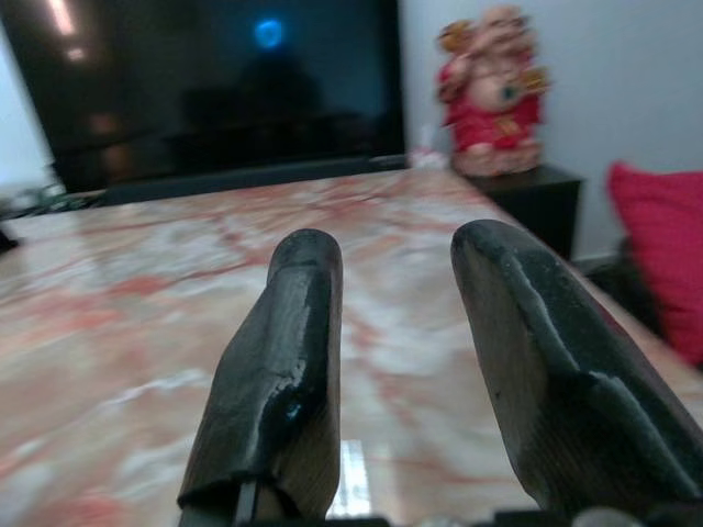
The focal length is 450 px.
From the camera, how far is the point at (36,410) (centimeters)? Roughly 30.3 centimeters from the viewpoint.
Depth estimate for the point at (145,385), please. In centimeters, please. The depth is 31.2 centimeters.
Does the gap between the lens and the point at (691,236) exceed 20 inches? yes
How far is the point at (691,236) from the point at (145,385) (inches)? Roughly 36.9 inches.
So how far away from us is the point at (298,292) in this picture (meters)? Roughly 0.070 meters from the viewpoint.
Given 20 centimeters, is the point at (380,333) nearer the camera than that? no
